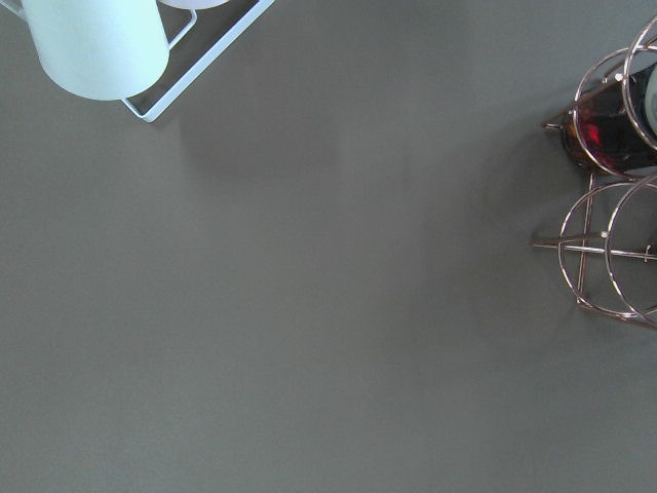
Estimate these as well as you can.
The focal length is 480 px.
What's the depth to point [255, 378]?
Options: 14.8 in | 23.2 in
14.8 in
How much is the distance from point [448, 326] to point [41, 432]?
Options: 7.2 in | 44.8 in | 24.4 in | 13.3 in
13.3 in
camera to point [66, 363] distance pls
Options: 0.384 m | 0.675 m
0.384 m
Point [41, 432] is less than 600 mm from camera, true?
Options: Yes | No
Yes
